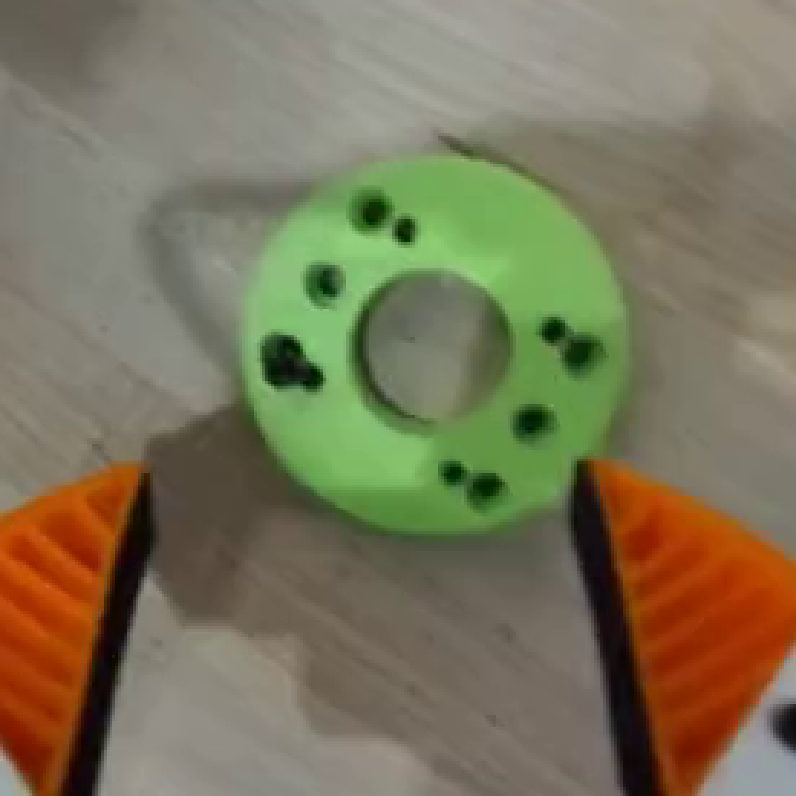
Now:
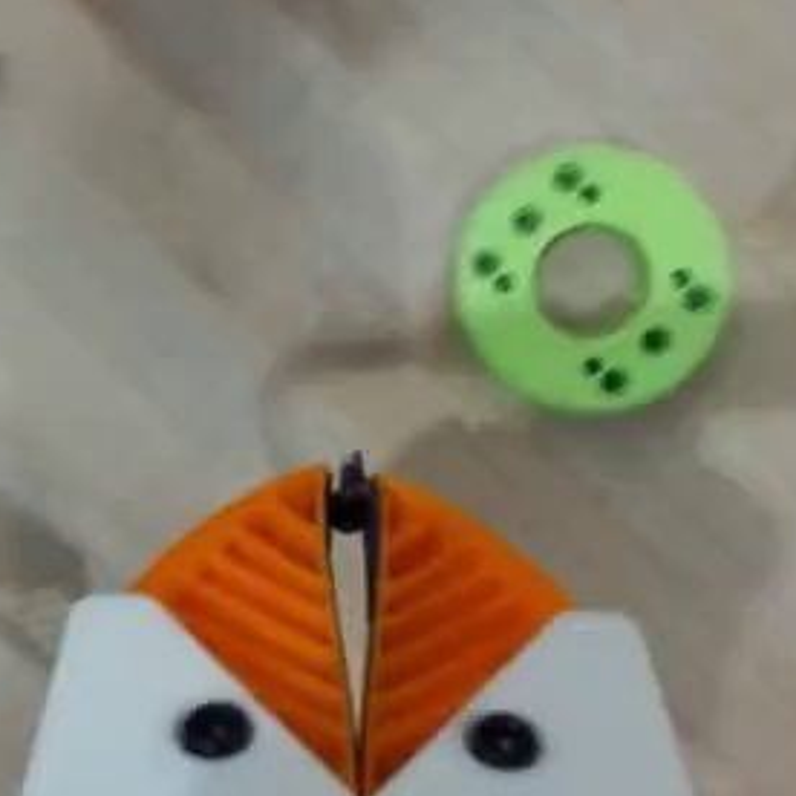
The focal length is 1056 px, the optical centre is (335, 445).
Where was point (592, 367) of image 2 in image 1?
[453, 475]
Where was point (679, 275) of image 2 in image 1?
[550, 328]
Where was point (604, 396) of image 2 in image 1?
[477, 511]
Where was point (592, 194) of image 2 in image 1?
[409, 231]
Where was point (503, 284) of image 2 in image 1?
[312, 375]
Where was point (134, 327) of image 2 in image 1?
out of view
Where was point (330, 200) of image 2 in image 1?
[68, 286]
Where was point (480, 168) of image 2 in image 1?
[260, 209]
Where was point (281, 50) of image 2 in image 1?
out of view
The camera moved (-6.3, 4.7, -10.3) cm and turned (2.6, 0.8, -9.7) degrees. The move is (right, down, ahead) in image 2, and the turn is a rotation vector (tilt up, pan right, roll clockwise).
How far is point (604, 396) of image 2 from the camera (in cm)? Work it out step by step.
Match in image 1: (477, 511)
Lens distortion: small
Without the rotation = (477, 511) rotated by (-2.6, -0.8, 9.7) degrees = (445, 581)
Disparity in y = 581 - 396 = 185 px
Pixels from centre = 581 - 445 = 136 px
Depth = (focal length * move down - pixels from centre * move ahead) / disparity = (1056 * 4.7 - 136 * (-10.3)) / 185 = (4963.2 - (-1400.8)) / 185 = 6364 / 185 = 34.4 cm
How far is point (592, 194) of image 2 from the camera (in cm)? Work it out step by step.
Match in image 1: (409, 231)
Lens distortion: small
Without the rotation = (409, 231) rotated by (-2.6, -0.8, 9.7) degrees = (424, 295)
Disparity in x = 424 - 592 = -168 px
Pixels from centre = 424 - 335 = 89 px
Depth = (focal length * move right - pixels from centre * move ahead) / disparity = (1056 * (-6.3) - 89 * (-10.3)) / (-168) = (-6652.8 - (-916.7)) / (-168) = -5736.1 / (-168) = 34.1 cm
